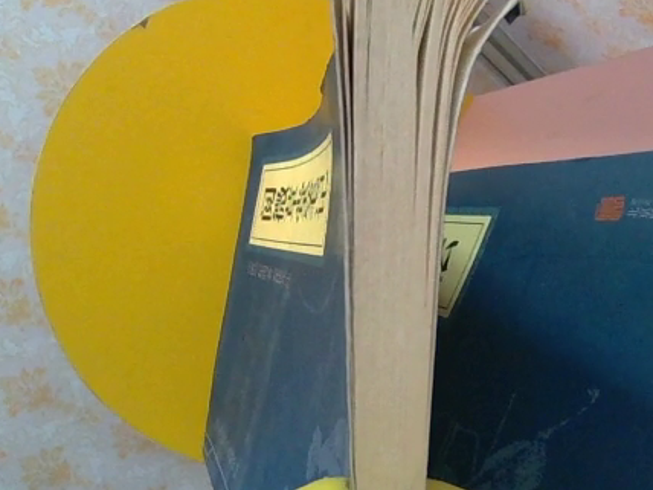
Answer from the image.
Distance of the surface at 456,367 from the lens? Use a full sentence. From the lens, the surface at 456,367 is about 14.3 centimetres away.
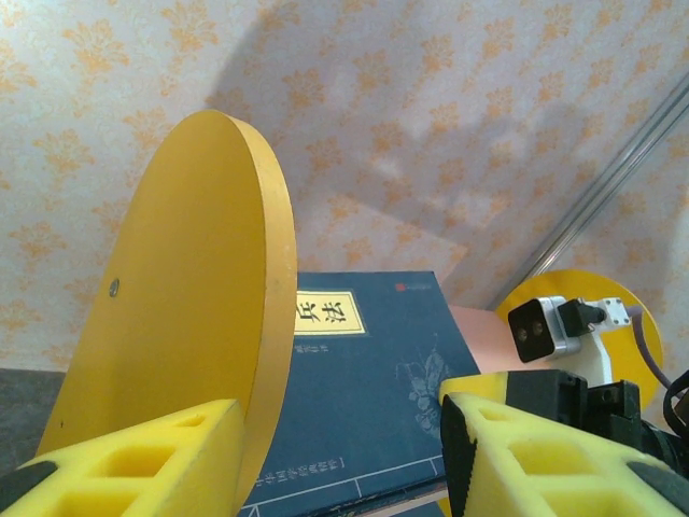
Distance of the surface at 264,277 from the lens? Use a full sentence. From the lens, the surface at 264,277 is about 13.2 centimetres away.
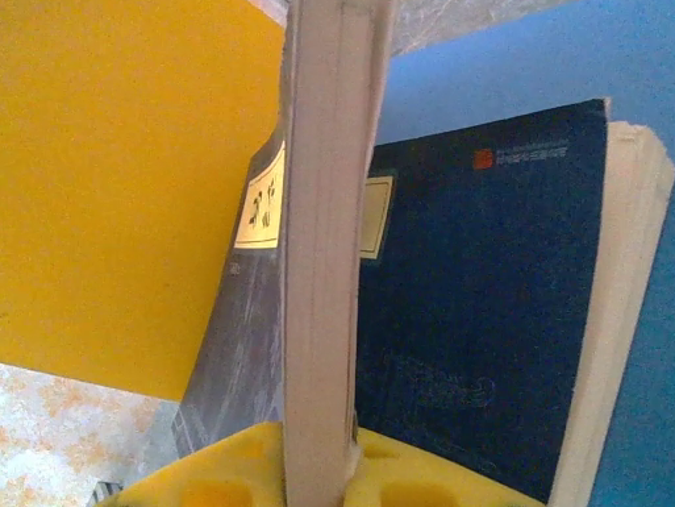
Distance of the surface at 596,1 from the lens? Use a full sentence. From the lens, the surface at 596,1 is about 18.3 centimetres away.
